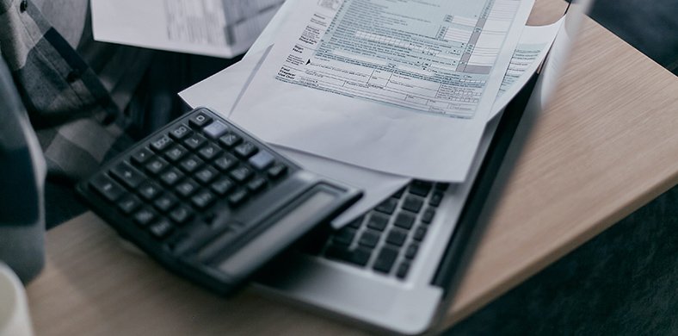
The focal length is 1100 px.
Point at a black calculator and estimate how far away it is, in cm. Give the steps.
Position in the image: (212, 198)
Edges: (77, 188), (351, 203)
Span in pixels = sqrt((351 - 77)^2 + (203 - 188)^2) = 274 px
Real span ≈ 18.1 cm
Depth = focal length * real span / span in pixels = 1100 * 18.1 / 274 = 72.7 cm
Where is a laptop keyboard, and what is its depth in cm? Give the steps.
Position in the image: (389, 232)
Edges: (341, 261), (447, 187)
Span in pixels = sqrt((447 - 341)^2 + (261 - 187)^2) = 129 px
Real span ≈ 8.6 cm
Depth = focal length * real span / span in pixels = 1100 * 8.6 / 129 = 73.3 cm
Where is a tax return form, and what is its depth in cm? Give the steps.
Position in the image: (340, 171)
Edges: (193, 106), (518, 90)
Span in pixels = sqrt((518 - 193)^2 + (106 - 90)^2) = 325 px
Real span ≈ 24.7 cm
Depth = focal length * real span / span in pixels = 1100 * 24.7 / 325 = 83.6 cm
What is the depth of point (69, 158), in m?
0.957
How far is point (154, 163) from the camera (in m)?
0.746
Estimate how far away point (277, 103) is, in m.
0.831
